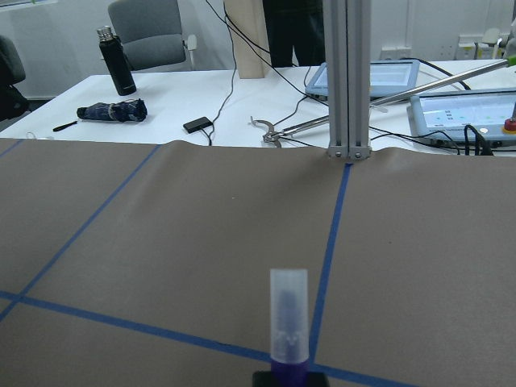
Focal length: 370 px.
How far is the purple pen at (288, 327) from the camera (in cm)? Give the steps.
Physical span ≈ 1.6 cm
Edge pixels: (270, 328), (307, 327)
Apparent span = √((307 - 270)² + (328 - 327)²) = 37 px
Depth = focal length · physical span / apparent span = 370 · 1.6 / 37 = 16.0 cm
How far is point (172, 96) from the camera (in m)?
1.267
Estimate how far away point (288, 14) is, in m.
1.492
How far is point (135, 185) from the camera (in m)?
0.681
